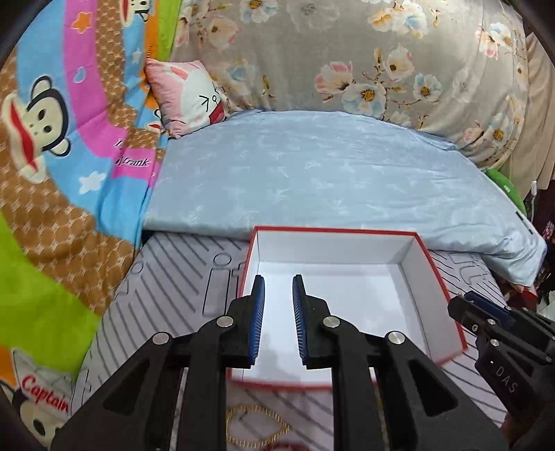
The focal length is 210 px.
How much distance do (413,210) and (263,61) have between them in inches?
33.74

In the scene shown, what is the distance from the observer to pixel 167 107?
608mm

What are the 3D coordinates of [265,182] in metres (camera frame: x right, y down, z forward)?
(-0.023, -0.083, 0.406)

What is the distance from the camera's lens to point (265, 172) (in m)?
0.437

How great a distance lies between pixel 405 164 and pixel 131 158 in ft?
2.454

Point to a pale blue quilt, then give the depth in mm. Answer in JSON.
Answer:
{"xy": [312, 173], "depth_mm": 445}

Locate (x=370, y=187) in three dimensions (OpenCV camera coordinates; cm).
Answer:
(19.3, -7.8, 41.0)

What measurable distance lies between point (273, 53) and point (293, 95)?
0.229m

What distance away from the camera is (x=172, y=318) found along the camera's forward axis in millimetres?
221

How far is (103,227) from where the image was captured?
0.286 m

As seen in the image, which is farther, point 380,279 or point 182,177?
point 182,177

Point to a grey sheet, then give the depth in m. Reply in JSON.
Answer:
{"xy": [167, 295], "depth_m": 0.246}

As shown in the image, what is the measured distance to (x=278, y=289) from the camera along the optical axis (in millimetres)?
265

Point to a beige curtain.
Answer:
(536,115)

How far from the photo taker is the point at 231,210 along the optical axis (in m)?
0.335

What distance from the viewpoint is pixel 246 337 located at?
7.0 cm

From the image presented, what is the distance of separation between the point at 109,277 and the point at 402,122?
124.6 cm

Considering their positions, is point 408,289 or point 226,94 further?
point 226,94

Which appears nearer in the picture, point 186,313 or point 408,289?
point 186,313

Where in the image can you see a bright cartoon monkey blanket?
[62,146]

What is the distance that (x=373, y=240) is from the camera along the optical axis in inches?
10.62
